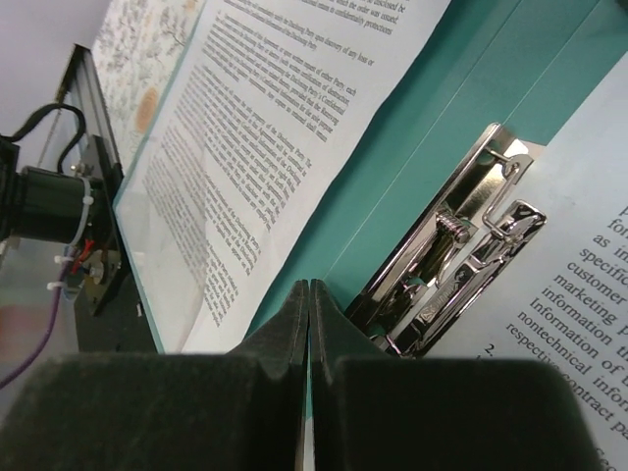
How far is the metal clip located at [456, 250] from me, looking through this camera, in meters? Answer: The metal clip located at [456, 250] sits about 0.118 meters away.
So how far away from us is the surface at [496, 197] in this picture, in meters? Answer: I'd say 0.114 meters.
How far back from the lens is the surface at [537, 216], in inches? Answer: Its depth is about 4.1 inches.
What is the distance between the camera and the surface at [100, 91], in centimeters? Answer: About 43.5 centimeters.
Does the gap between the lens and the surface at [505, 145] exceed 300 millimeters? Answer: No.
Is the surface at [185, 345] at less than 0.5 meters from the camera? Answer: Yes.
